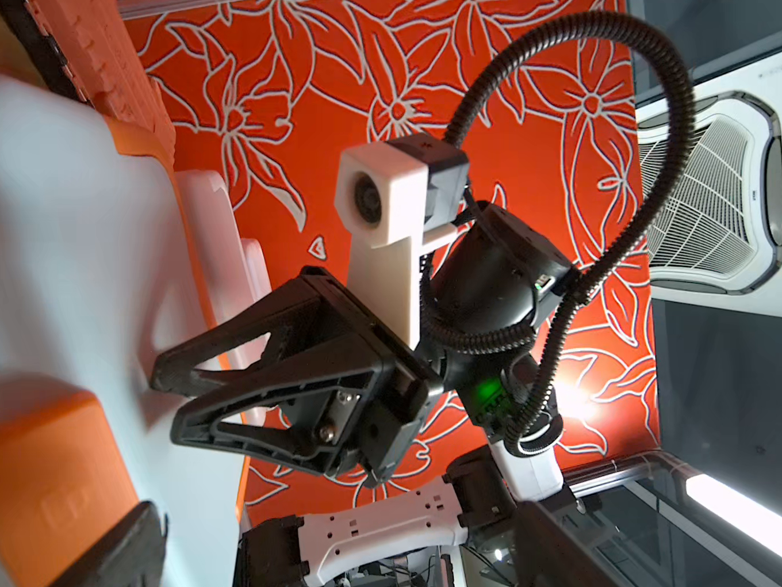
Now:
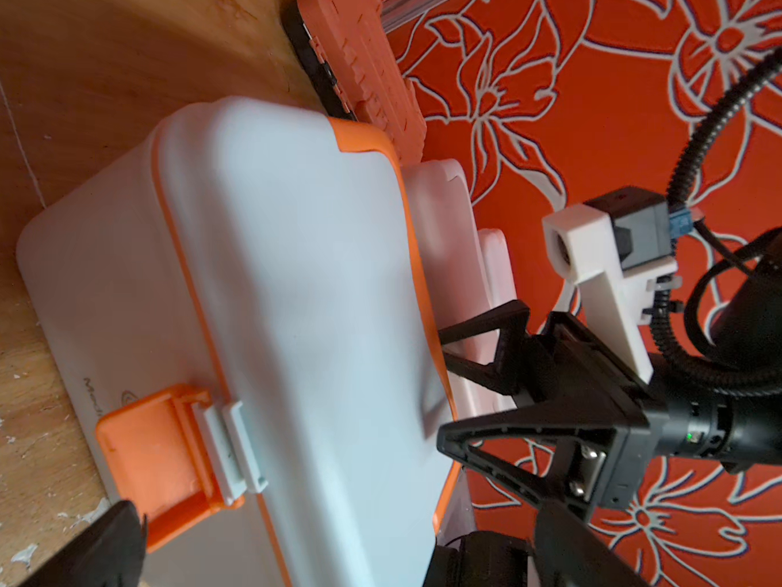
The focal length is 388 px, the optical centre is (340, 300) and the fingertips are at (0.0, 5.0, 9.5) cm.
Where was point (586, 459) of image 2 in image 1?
[340, 404]
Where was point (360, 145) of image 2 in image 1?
[136, 149]
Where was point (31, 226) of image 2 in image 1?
out of view
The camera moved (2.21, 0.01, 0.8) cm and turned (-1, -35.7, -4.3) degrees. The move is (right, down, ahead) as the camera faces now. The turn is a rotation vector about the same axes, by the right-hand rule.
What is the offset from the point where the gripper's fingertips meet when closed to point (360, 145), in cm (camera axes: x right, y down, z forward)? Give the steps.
Same point in image 1: (136, 149)
Lens distortion: small
With the camera's turn undone = (136, 149) rotated by (1, 35.7, 4.3) degrees = (404, 152)
Parallax in x = 404 − 360 = 44 px
Pixels from centre = 404 − 340 = 64 px
Depth = (focal length × move right − pixels from centre × move ahead) / parallax = (388 × 2.21 − 64 × 0.8) / 44 = (857.48 − 51.2) / 44 = 806.28 / 44 = 18.3 cm
Right of the camera ≈ 0.9 cm
Down from the camera ≈ -6.9 cm
From the fingertips = (right, down, depth) − fingertips = (0.9, -6.9, 18.3) − (0.0, 5.0, 9.5) = (0.9, -11.9, 8.8) cm
Between the fingers? no
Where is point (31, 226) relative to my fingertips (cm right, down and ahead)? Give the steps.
Same point in image 1: out of view, so can't triangulate
Depth ≈ 17.8 cm
Right of the camera ≈ -14.2 cm
Down from the camera ≈ -3.2 cm
From the fingertips = (right, down, depth) − fingertips = (-14.2, -3.2, 17.8) − (0.0, 5.0, 9.5) = (-14.2, -8.2, 8.3) cm
Between the fingers? no
